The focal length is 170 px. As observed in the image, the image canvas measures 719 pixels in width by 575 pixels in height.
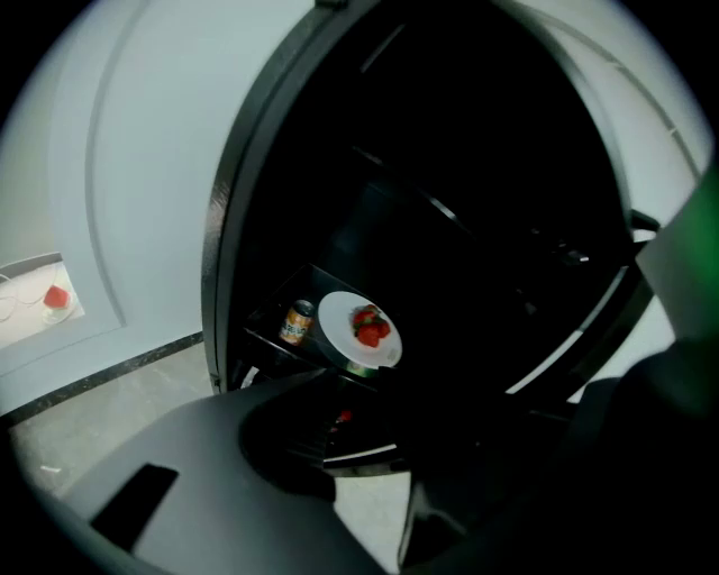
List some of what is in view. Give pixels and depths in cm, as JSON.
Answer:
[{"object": "orange can", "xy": [298, 321], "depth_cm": 38.3}, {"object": "plate", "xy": [339, 321], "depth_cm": 25.7}]

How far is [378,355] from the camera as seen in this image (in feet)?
0.78

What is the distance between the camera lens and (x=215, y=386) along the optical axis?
207mm

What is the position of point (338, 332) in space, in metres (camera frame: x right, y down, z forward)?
(-0.030, 0.065, 0.236)

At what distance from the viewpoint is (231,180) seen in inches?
3.06

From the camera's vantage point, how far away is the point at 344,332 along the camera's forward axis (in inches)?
9.55

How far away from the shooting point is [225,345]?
0.522 feet

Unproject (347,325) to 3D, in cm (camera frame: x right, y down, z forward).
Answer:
(-1.9, 5.8, 26.0)

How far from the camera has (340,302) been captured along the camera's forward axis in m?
0.29

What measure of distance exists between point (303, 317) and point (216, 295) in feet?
0.88

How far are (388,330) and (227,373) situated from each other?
0.840 ft

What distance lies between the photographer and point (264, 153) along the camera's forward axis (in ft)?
0.24

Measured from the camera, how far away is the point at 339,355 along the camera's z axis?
209mm
